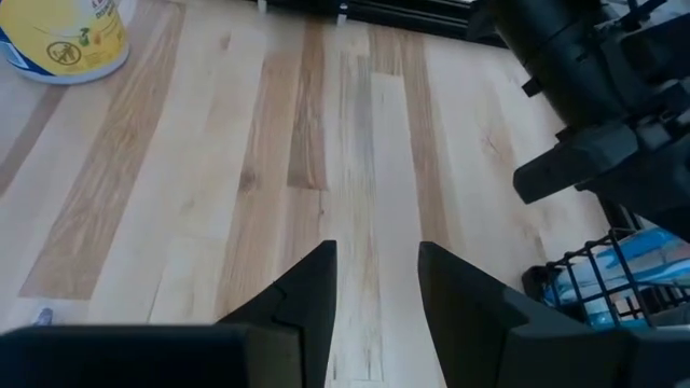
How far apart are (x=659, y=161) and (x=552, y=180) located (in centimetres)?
5.8

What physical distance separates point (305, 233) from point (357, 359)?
11.2cm

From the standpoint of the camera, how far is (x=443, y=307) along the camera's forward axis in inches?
3.27

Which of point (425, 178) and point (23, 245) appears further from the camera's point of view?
point (425, 178)

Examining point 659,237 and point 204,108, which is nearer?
point 659,237

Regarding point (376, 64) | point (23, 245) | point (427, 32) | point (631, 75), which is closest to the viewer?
point (631, 75)

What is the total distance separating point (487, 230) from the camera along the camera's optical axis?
13.86 inches

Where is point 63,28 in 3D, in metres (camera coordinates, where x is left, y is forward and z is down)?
(0.245, 0.299, -0.144)

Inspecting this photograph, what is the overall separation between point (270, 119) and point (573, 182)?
28.6 centimetres

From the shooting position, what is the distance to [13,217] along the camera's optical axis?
27.1 centimetres

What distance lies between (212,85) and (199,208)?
0.15m

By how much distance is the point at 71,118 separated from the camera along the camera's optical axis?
32.5 centimetres

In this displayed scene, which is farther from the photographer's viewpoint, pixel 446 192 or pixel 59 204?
pixel 446 192

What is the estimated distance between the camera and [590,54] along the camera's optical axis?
0.627ft

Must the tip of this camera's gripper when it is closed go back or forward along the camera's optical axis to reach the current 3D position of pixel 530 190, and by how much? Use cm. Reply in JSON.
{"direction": "forward", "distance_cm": 8.7}

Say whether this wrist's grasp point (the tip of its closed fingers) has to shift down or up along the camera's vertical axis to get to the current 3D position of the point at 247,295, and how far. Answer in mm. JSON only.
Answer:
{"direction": "down", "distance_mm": 61}

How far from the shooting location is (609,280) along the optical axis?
0.816ft

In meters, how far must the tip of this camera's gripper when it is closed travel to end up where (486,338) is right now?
0.05

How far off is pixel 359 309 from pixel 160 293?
15.5 centimetres

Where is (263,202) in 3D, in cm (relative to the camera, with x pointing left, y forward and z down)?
(7.5, 32.0, 0.6)

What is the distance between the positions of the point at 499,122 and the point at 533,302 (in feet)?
1.38

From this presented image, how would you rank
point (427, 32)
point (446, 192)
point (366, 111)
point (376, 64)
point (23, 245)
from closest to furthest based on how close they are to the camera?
1. point (23, 245)
2. point (446, 192)
3. point (366, 111)
4. point (376, 64)
5. point (427, 32)

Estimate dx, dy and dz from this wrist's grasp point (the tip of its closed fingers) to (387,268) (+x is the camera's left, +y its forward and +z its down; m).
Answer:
(-0.027, 0.201, 0.047)

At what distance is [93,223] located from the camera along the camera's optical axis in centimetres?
27.9

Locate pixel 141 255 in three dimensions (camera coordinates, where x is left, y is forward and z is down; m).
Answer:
(0.161, 0.274, 0.048)

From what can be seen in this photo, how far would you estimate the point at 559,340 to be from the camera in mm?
46

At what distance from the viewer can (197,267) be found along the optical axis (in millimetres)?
278
